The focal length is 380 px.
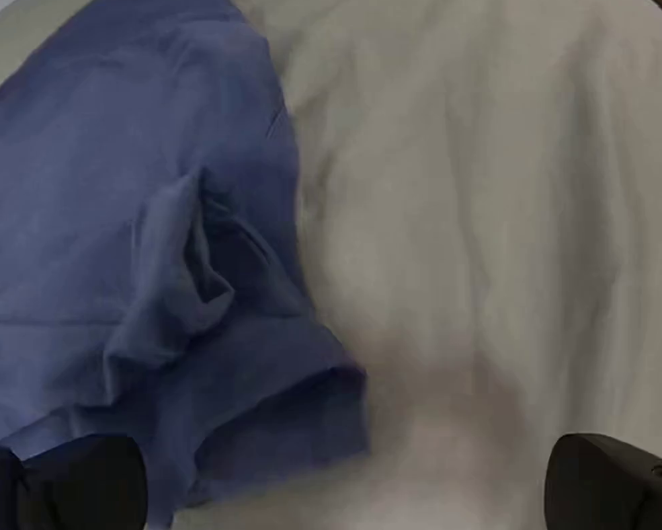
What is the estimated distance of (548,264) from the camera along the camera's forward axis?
0.128 m

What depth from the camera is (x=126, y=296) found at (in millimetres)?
180

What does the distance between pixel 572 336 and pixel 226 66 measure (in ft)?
0.763

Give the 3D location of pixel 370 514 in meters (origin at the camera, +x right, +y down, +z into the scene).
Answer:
(0.012, 0.080, 0.105)

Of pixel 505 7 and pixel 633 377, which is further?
pixel 505 7

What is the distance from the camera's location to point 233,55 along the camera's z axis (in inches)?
8.42

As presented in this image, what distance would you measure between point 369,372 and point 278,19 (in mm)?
221

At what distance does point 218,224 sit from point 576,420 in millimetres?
175

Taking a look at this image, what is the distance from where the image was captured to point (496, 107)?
159 millimetres

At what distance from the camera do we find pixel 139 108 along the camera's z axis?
22.3 centimetres

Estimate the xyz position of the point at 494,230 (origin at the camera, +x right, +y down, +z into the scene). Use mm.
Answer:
(62, -13, 136)

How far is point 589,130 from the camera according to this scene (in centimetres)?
14.8

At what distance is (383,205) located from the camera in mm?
148

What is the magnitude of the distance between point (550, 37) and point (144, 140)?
258 mm

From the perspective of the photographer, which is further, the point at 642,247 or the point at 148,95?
the point at 148,95

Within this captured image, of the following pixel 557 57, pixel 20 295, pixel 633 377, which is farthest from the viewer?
pixel 20 295

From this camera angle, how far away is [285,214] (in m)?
0.180

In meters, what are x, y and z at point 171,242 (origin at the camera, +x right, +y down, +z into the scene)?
(-0.077, -0.011, 0.173)

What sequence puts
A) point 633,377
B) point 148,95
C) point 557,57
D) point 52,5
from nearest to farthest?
point 633,377 → point 557,57 → point 148,95 → point 52,5

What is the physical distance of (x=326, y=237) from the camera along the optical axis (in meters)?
0.146

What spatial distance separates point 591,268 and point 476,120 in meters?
0.082

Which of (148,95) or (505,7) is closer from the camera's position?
(505,7)

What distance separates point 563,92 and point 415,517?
201mm
